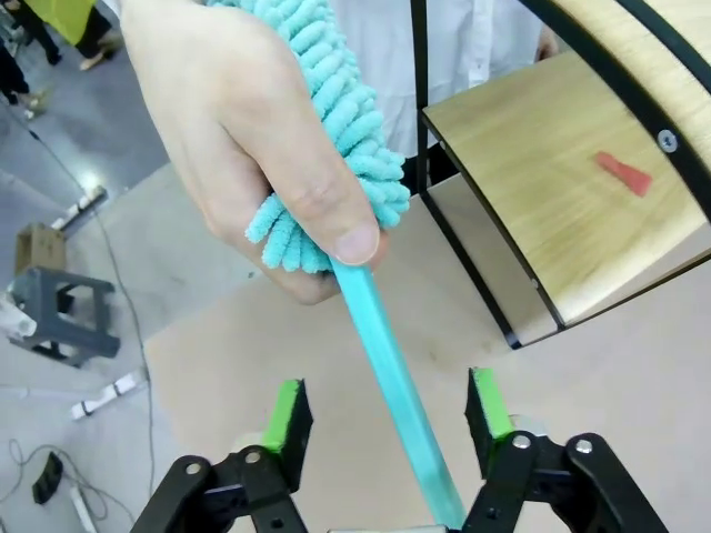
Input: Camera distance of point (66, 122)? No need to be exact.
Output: Looks like 200 cm.
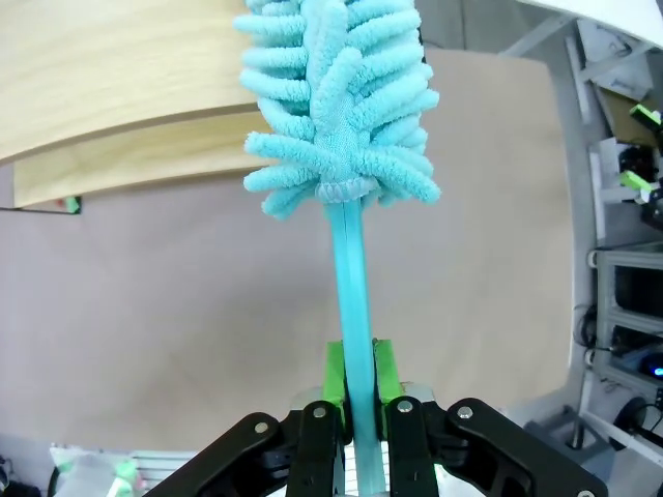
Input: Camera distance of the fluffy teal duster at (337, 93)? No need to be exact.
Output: Looks like 9 cm.
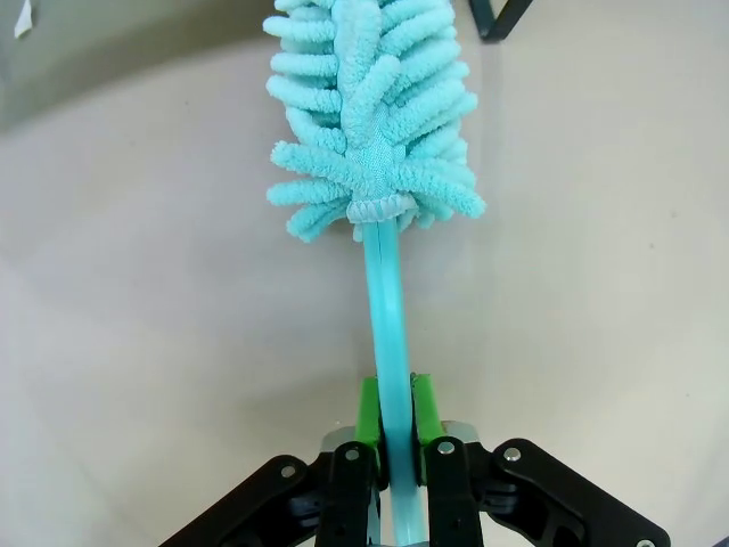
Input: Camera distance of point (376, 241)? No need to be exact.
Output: Looks like 11 cm.
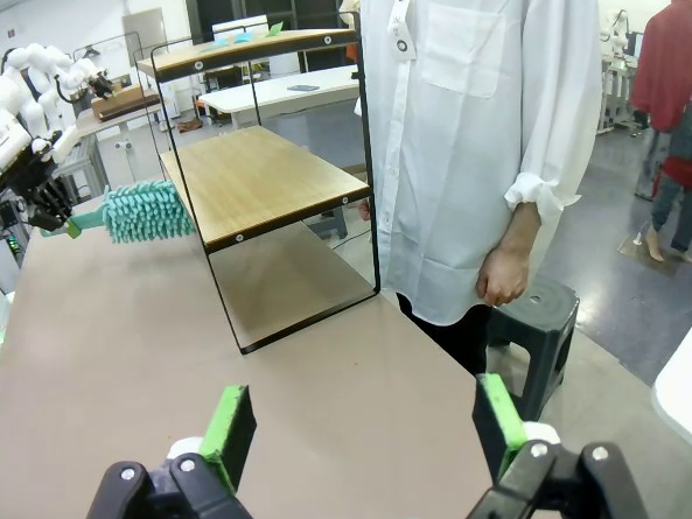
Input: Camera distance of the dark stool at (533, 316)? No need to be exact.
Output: Looks like 106 cm.
